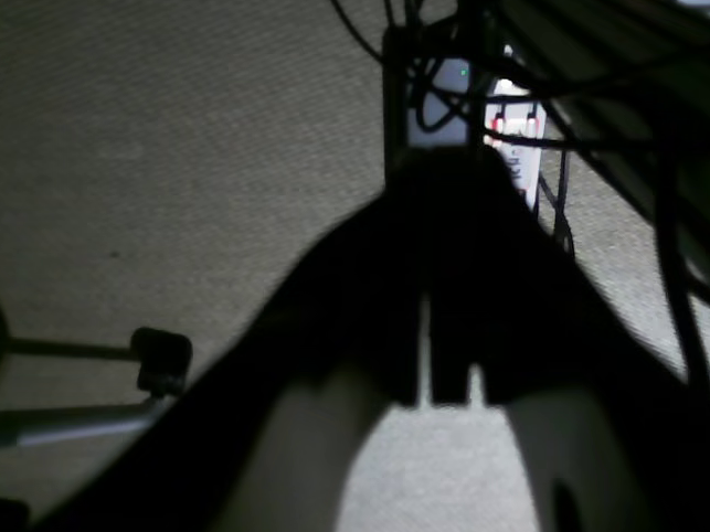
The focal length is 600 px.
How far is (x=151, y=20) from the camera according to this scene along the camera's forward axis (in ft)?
1.927

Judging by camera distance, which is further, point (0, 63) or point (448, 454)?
point (448, 454)

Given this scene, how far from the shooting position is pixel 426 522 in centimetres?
96.3

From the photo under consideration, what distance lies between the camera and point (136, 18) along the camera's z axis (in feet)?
1.927

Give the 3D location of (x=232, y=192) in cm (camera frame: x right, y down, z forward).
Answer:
(-12.9, -8.1, 68.3)

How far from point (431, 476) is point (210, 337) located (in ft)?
1.272

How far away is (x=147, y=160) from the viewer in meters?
0.667

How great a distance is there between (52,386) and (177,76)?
0.466m

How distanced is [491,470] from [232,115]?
24.70 inches

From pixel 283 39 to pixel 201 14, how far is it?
0.076 m

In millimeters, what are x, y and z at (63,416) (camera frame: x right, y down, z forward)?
(-320, 169, 739)

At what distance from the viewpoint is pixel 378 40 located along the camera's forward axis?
58.0 centimetres

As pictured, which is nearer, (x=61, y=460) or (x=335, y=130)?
(x=335, y=130)

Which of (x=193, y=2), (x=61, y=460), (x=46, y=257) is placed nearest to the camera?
(x=193, y=2)

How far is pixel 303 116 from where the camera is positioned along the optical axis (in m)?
0.630

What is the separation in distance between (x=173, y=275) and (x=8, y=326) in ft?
0.714

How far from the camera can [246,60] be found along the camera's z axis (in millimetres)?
602

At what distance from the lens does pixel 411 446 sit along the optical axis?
874 mm

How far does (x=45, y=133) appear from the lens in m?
0.656

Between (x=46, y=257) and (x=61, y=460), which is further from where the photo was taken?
(x=61, y=460)

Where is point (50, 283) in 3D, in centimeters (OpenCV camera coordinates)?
(-34.6, 1.9, 76.0)

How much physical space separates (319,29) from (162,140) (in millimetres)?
202

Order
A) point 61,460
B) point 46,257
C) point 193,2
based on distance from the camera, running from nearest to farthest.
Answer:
point 193,2
point 46,257
point 61,460
